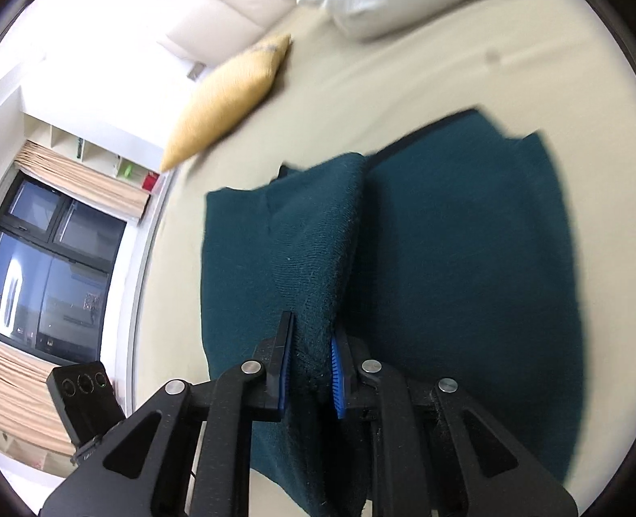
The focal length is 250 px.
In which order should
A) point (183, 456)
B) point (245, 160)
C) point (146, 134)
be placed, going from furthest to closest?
1. point (146, 134)
2. point (245, 160)
3. point (183, 456)

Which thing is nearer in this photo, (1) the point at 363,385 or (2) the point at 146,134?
(1) the point at 363,385

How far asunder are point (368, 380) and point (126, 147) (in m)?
2.491

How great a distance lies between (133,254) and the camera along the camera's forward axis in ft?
6.633

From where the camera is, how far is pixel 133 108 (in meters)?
1.419

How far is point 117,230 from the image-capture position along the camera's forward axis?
204.6 cm

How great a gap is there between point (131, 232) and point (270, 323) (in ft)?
9.350

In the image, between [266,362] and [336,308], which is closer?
[266,362]

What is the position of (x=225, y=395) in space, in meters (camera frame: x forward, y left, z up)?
(0.061, 0.026, -0.039)

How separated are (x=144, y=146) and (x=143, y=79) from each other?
617 millimetres

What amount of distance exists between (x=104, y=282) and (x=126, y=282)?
0.271 metres

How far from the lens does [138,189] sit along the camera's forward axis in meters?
2.098

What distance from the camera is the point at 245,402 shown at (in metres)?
0.061

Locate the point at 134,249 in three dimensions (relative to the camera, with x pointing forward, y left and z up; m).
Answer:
(2.033, 1.833, 0.091)

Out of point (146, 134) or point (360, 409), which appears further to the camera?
point (146, 134)

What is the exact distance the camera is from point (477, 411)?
2.03 inches

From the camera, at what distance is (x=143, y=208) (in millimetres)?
2167

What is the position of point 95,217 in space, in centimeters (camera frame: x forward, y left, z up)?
(184.8, 233.6, 44.1)

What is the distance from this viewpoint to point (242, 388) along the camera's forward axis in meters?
0.065

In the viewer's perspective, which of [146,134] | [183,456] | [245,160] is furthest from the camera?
[146,134]

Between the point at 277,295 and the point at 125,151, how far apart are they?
2.460m

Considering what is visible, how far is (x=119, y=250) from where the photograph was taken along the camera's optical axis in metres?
2.025

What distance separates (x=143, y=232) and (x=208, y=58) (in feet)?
5.436
